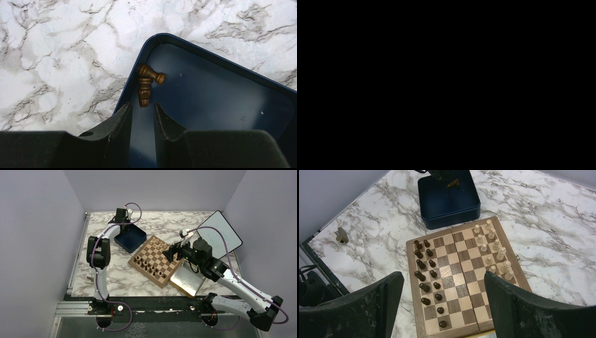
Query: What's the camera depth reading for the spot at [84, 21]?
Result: 20.7 centimetres
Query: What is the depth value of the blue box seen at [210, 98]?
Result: 18.8 centimetres
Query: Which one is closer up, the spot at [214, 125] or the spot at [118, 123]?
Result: the spot at [118, 123]
